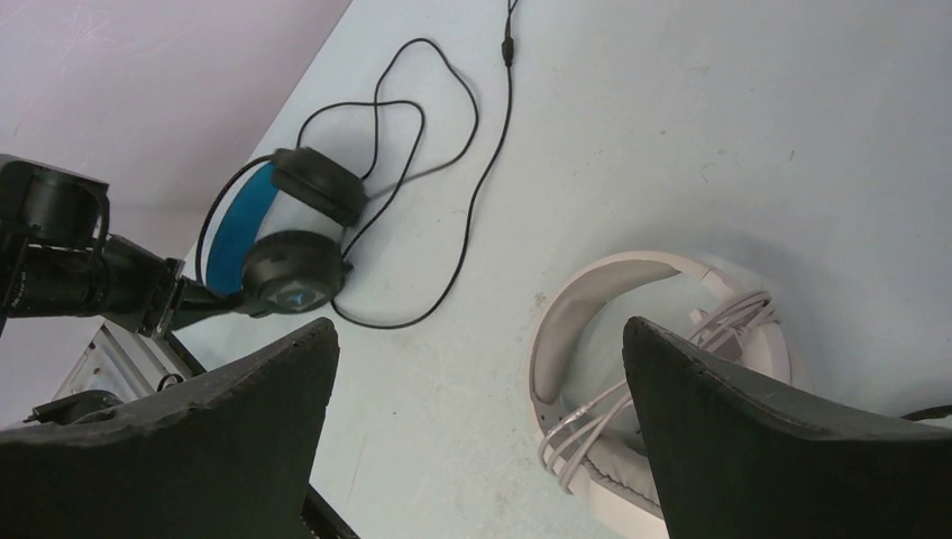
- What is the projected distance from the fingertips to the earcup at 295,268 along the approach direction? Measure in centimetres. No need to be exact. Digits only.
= 22
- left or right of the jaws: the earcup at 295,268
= left
